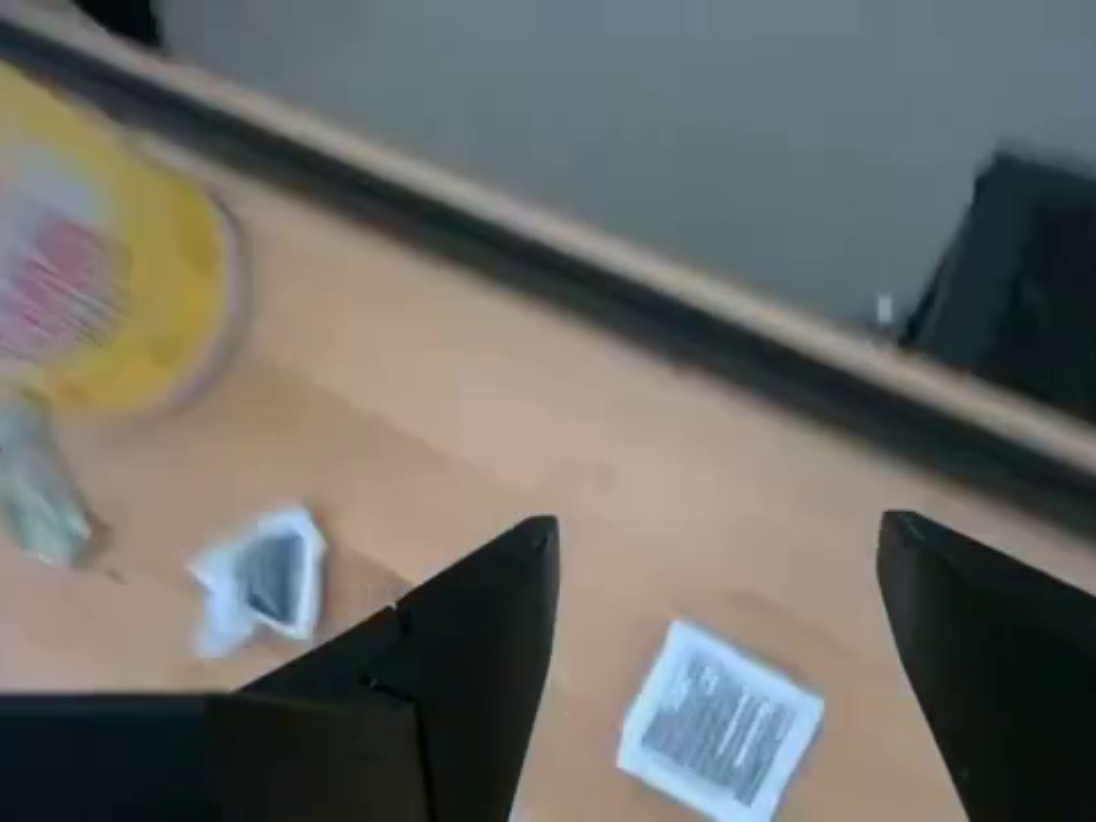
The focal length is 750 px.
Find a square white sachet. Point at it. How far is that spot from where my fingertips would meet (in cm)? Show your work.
Where the fingertips would meet: at (717, 542), depth ≈ 10.9 cm
Square white sachet: at (715, 720), depth ≈ 23.2 cm
Ahead = object depth - fingertip depth = 23.2 - 10.9 = 12.3 cm
Right of the fingertips ≈ 1.1 cm
Down from the fingertips ≈ 7.7 cm
Distance = √(ahead² + right² + down²) = √(12.3² + 1.1² + 7.7²) = 14.6 cm
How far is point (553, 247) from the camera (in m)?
0.257
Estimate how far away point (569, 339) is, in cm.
26.6
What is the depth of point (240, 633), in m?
0.268
